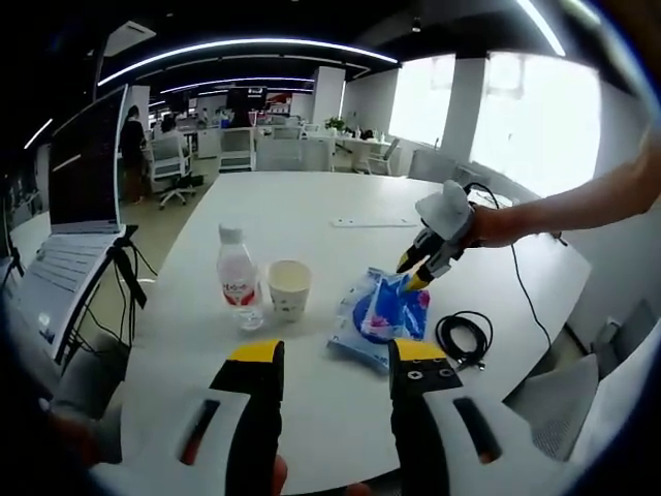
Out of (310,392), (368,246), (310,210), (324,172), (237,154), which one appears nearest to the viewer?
(310,392)

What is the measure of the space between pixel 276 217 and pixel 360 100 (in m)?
6.391

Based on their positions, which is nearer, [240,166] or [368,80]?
[240,166]

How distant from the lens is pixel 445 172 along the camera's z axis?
2121 mm

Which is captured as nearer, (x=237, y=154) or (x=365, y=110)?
(x=237, y=154)

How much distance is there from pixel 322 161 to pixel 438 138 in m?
2.777

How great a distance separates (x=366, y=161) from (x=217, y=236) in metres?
3.208

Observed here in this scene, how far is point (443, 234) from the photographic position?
289 millimetres

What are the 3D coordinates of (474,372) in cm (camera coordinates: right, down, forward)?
(23.5, 21.3, 27.4)

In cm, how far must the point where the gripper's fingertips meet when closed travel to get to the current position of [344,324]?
22.4

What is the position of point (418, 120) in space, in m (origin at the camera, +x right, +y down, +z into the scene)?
(1.564, -2.443, 3.467)

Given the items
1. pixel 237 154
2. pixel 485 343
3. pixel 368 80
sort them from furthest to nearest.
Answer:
1. pixel 368 80
2. pixel 237 154
3. pixel 485 343

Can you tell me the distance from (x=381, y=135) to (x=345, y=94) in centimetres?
386.2

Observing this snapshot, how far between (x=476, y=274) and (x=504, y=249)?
331 millimetres

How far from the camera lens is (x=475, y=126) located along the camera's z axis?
2229mm

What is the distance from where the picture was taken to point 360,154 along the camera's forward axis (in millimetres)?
3728

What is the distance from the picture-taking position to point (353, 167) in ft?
13.013

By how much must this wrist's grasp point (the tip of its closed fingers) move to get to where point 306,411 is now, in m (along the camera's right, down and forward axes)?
(-0.037, 0.157, 0.094)

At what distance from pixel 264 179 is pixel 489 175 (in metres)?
2.775

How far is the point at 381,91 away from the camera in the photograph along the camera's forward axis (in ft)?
14.385

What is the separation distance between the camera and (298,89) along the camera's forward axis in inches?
217.42

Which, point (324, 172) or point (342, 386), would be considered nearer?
point (342, 386)

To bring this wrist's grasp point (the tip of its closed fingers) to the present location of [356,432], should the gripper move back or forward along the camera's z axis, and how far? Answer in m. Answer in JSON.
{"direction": "forward", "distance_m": 0.075}

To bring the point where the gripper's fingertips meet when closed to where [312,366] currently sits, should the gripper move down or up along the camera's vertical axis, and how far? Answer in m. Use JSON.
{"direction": "down", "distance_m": 0.118}

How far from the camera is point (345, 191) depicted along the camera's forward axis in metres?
0.916

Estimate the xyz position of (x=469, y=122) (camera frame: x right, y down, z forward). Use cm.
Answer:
(187.4, -177.7, 230.0)

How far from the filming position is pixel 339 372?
275 mm
